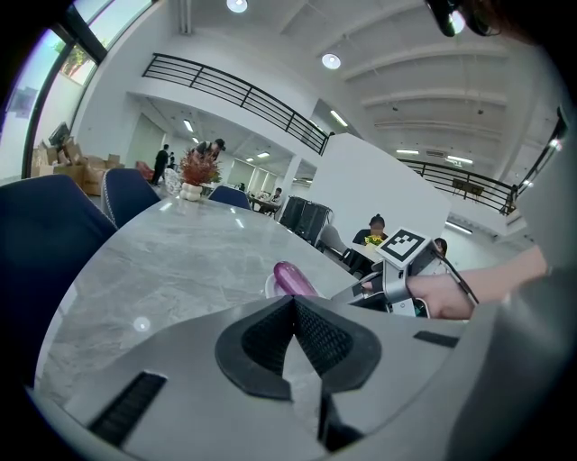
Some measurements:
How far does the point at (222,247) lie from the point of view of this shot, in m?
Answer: The depth is 0.34 meters.
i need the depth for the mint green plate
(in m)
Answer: I can't spot any mint green plate.
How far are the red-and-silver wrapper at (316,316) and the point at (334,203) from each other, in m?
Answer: I can't spot any red-and-silver wrapper.
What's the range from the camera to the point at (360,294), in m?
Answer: Close to 0.19 meters.
